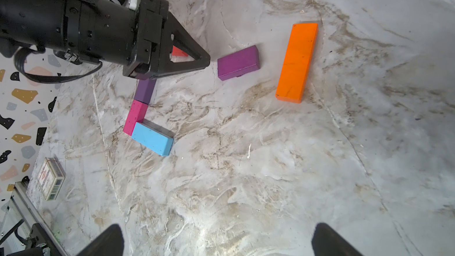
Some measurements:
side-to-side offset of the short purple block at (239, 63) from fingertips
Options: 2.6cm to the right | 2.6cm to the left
2.6cm to the right

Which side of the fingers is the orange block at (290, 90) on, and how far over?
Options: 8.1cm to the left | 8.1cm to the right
8.1cm to the right

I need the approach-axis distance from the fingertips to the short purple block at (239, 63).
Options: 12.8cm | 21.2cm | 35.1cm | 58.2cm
21.2cm

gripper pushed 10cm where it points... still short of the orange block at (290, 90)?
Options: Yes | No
Yes

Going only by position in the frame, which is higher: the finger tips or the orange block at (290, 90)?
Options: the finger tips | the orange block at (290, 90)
the orange block at (290, 90)

